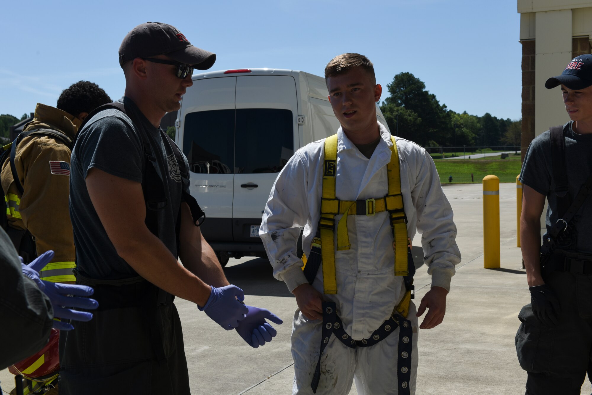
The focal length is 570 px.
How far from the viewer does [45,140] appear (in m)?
3.52

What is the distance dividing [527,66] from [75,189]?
7.34 m

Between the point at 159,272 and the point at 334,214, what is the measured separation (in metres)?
0.88

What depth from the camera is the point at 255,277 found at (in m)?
8.32

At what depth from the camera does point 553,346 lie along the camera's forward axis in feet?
9.54

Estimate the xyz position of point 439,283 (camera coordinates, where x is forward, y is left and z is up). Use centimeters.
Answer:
(266, -67, -40)

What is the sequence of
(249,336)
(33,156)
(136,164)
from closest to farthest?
1. (136,164)
2. (249,336)
3. (33,156)

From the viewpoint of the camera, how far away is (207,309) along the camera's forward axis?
2.19m

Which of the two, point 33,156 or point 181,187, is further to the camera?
point 33,156

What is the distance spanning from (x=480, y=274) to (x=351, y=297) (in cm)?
609

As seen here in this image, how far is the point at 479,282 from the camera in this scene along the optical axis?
24.8 ft

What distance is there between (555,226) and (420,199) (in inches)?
31.0

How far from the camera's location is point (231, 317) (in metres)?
2.25

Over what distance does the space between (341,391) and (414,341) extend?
0.40 meters

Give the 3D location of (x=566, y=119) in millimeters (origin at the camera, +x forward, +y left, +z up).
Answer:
(7578, -3574, 1030)

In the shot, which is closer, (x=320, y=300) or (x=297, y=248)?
(x=320, y=300)

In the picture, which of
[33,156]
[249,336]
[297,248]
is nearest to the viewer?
[249,336]

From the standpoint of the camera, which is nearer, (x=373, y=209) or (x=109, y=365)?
(x=109, y=365)

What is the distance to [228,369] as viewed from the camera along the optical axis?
453cm

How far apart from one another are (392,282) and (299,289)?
0.42 meters

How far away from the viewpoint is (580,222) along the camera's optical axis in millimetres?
2896

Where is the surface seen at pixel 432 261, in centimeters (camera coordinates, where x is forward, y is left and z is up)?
(271, -64, -30)

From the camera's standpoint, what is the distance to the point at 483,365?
4492 mm
